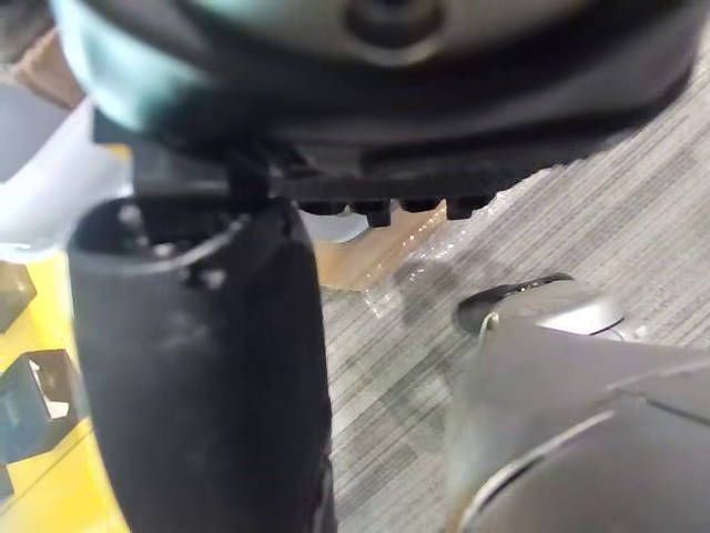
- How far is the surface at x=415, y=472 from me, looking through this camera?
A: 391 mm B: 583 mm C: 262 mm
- B: 583 mm
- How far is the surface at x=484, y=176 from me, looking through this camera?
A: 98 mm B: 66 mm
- B: 66 mm
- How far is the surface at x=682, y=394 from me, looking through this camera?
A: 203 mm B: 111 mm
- B: 111 mm
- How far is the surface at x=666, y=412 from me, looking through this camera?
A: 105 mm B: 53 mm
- A: 105 mm
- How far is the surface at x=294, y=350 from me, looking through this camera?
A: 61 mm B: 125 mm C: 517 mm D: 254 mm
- A: 61 mm
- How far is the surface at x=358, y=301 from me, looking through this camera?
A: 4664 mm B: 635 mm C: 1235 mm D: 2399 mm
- B: 635 mm
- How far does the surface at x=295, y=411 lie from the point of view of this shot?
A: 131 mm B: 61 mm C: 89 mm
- B: 61 mm
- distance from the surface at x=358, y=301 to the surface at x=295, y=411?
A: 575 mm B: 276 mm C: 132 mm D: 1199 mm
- A: 575 mm
